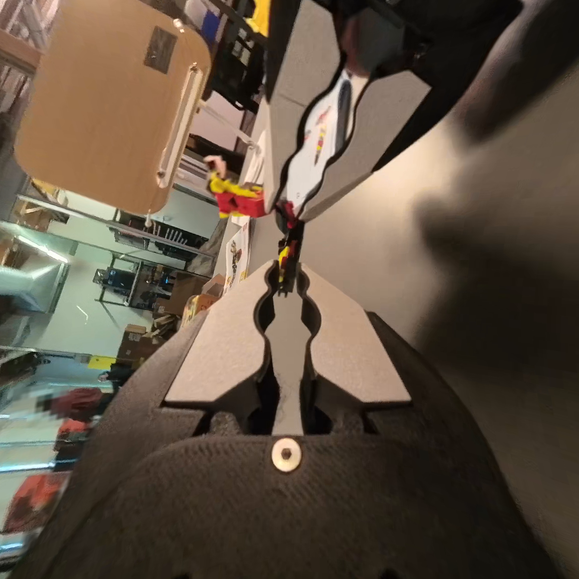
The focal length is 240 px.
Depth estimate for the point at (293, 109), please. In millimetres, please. Maybe 125 millimetres.
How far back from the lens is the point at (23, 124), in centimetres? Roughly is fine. The point at (23, 124) sits about 39 centimetres away.
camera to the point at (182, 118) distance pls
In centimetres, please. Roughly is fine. Somewhere near 42 centimetres.
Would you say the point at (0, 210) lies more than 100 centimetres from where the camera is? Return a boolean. True
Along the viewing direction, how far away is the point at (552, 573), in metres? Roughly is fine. Close to 0.04 metres.
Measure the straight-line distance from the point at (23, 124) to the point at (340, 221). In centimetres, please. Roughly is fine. Roughly 54 centimetres in a straight line.
